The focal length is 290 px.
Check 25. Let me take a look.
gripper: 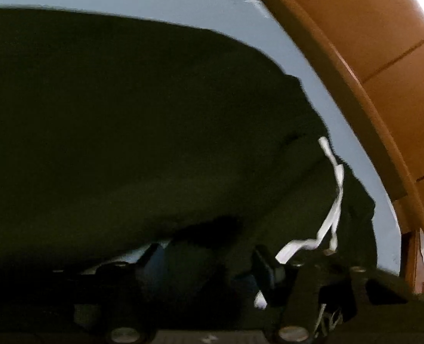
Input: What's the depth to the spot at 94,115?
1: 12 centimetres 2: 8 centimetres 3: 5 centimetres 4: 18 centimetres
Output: 4
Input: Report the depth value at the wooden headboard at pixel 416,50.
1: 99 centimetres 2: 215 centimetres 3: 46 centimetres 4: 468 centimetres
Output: 3
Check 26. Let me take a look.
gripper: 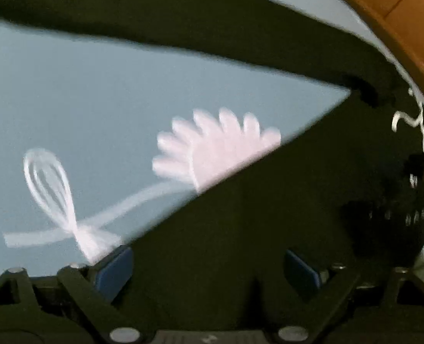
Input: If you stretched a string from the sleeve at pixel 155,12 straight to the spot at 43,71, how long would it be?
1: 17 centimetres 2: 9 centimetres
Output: 1
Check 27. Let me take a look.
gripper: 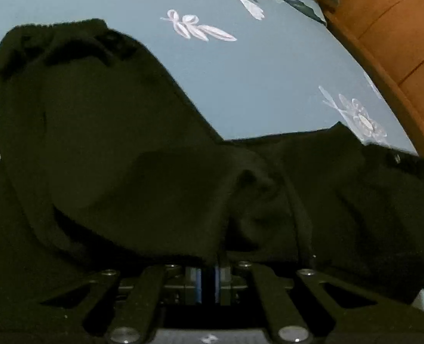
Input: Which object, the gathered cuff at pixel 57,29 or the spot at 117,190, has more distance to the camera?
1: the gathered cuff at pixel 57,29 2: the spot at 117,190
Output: 1
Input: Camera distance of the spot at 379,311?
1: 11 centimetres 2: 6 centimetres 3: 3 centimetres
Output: 2
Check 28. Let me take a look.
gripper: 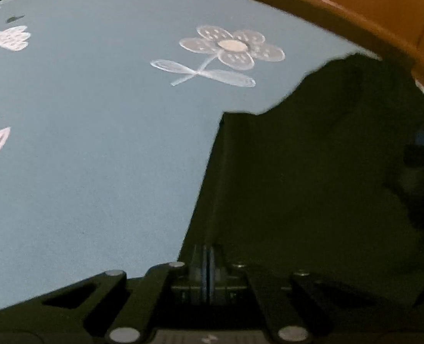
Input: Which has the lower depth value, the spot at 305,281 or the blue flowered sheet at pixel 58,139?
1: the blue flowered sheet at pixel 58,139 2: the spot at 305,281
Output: 2
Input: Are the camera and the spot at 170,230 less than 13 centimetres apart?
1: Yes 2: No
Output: 2
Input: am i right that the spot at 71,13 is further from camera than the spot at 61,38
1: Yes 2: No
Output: 1
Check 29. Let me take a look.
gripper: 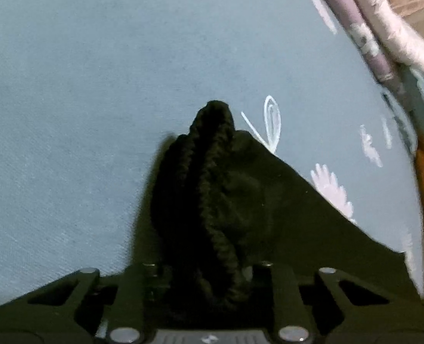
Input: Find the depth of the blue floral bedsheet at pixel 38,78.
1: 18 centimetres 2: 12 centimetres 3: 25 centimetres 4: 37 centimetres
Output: 2
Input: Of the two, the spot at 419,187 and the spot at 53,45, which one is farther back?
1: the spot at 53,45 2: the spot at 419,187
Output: 2
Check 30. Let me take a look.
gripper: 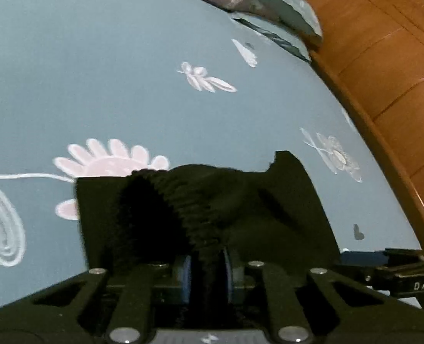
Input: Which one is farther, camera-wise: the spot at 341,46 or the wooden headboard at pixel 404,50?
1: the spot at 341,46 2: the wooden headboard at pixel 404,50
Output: 1
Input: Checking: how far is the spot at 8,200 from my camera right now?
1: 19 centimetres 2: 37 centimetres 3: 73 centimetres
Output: 1
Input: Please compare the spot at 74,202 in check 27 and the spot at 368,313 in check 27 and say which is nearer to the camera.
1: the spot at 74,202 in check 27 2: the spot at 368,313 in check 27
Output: 2
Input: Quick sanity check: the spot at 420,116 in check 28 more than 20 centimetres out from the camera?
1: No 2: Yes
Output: 2
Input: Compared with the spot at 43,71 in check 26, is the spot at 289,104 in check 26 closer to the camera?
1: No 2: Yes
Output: 1
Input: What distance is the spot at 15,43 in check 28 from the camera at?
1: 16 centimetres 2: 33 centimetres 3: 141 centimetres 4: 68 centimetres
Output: 2
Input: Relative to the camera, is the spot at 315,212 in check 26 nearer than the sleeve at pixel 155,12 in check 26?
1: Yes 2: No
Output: 1
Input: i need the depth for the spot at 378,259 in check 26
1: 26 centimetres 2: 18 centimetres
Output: 1
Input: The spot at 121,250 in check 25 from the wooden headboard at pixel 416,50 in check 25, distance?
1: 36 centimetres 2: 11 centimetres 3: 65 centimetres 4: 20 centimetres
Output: 3
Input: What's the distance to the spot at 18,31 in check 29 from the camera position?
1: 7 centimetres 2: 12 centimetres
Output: 2
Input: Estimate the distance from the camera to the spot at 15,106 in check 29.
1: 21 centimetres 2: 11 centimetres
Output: 2
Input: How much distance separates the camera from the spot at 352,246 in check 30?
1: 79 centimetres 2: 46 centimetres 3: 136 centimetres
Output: 2
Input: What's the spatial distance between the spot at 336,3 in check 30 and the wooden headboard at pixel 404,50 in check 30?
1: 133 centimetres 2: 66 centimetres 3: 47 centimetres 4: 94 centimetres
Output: 3
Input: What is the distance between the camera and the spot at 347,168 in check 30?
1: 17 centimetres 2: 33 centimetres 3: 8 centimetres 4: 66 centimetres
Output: 4
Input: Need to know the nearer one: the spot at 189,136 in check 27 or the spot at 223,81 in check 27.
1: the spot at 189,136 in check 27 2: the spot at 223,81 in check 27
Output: 1
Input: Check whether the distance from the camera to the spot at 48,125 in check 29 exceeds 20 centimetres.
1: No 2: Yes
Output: 1
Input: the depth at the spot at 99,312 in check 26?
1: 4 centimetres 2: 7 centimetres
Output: 2
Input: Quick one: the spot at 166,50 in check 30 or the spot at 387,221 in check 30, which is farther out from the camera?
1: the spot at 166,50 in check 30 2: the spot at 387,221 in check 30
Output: 2
